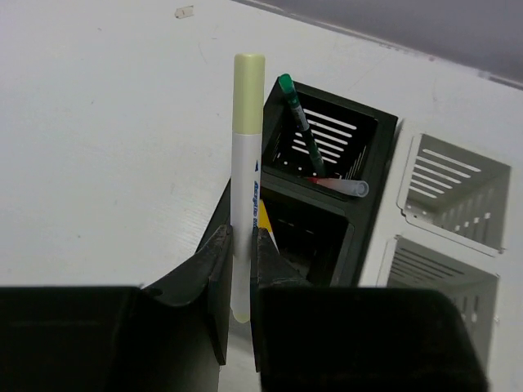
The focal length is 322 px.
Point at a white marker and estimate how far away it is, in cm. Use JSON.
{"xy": [246, 163], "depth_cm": 13.8}
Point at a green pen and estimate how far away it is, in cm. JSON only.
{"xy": [298, 122], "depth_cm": 28.0}
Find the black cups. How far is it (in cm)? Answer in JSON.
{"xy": [327, 197], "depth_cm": 23.5}
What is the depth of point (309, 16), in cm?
50.1
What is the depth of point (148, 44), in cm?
45.0
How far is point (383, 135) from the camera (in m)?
0.255
